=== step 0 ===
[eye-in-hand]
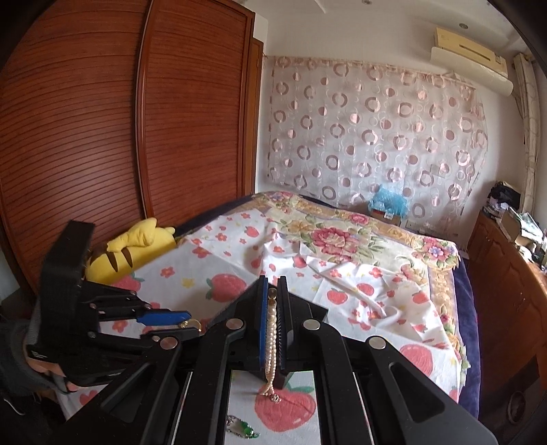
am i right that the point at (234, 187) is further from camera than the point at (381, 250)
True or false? True.
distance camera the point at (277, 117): The point at (277, 117) has a depth from the camera of 204.3 centimeters.
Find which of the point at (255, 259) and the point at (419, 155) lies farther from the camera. From the camera's viewpoint, the farther of the point at (255, 259) and the point at (419, 155) is the point at (419, 155).
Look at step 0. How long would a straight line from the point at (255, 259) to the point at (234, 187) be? A straight line from the point at (255, 259) to the point at (234, 187) would be 67.9 centimeters long.
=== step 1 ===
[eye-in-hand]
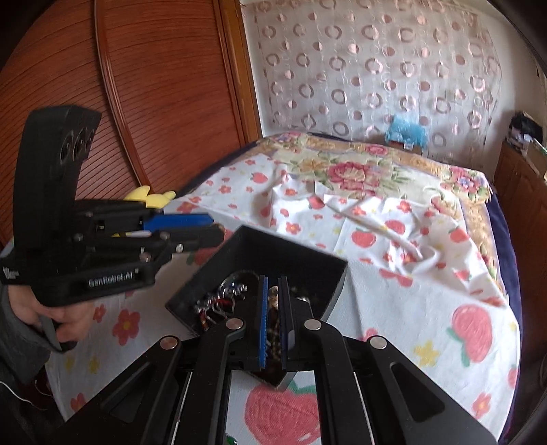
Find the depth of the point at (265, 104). The distance from the camera to the point at (265, 104) is 196.7 centimeters.
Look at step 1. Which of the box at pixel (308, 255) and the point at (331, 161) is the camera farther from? When the box at pixel (308, 255) and the point at (331, 161) are compared by camera distance, the farther is the point at (331, 161).
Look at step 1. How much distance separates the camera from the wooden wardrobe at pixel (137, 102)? Relative to the camera, the wooden wardrobe at pixel (137, 102) sits at a depth of 62.1 centimeters.
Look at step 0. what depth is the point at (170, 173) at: The photo places the point at (170, 173) at a depth of 92.8 centimeters.
